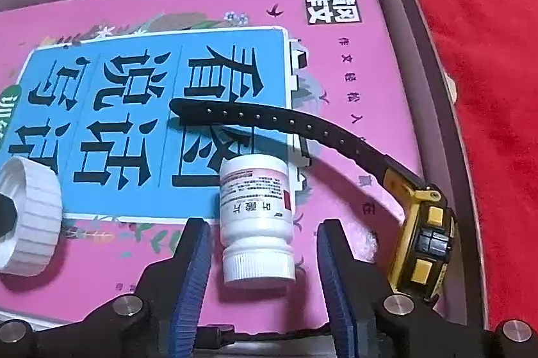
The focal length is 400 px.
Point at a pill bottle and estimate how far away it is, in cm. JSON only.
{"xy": [258, 227], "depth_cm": 13.0}
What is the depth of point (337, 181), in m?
0.17
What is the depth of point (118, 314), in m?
0.07
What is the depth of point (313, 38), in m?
0.21
